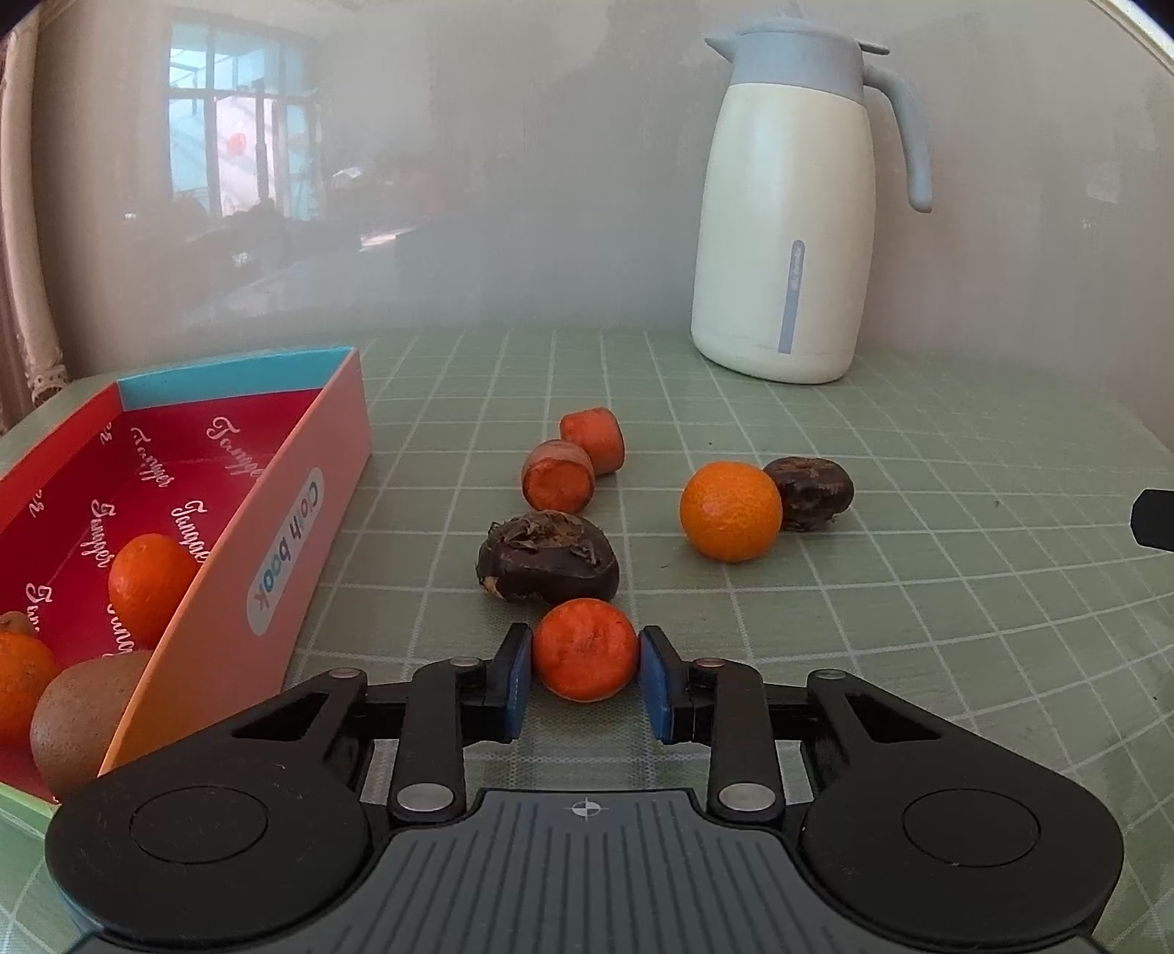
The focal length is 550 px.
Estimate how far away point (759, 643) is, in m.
0.175
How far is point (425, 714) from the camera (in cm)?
8.1
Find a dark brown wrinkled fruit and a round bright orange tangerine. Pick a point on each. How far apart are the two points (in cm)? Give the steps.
Dark brown wrinkled fruit: at (552, 558), depth ≈ 16.9 cm
Round bright orange tangerine: at (731, 508), depth ≈ 19.1 cm
Gap across the image ≈ 6.4 cm
Depth gap = 19.1 - 16.9 = 2.2 cm
Straight-line distance = √(gap across the image² + depth gap²) = √(6.4² + 2.2²) = 6.8 cm
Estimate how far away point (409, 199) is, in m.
0.402
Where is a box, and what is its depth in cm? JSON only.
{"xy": [242, 459], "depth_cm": 26.3}
